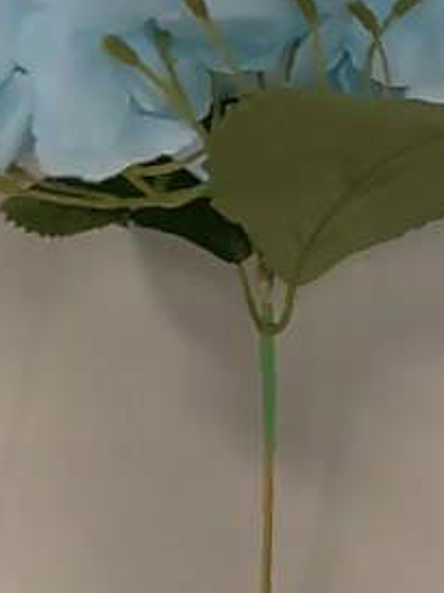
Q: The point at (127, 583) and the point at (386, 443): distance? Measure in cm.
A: ~12.2 cm
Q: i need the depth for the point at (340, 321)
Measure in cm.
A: I'd estimate 26.1 cm.
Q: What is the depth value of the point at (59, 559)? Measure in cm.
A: Somewhere near 33.7 cm.
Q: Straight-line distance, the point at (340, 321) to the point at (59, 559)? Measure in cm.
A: Somewhere around 15.6 cm.
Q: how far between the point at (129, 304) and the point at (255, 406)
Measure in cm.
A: 6.4 cm
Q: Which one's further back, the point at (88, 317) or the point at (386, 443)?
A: Farther: the point at (88, 317)
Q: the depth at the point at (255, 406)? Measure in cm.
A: Close to 28.0 cm.
